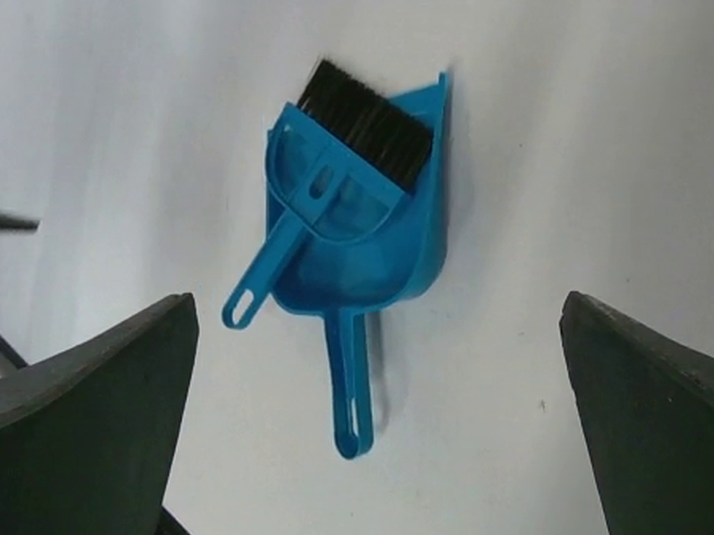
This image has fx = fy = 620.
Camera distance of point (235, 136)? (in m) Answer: Around 0.411 m.
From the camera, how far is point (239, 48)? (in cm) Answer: 40.6 cm.
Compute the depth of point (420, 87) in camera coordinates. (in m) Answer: Maybe 0.312 m.
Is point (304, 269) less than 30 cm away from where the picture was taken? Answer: no
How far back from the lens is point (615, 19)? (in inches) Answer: Approximately 9.7 in.
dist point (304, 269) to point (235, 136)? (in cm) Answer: Straight line: 11.2 cm.
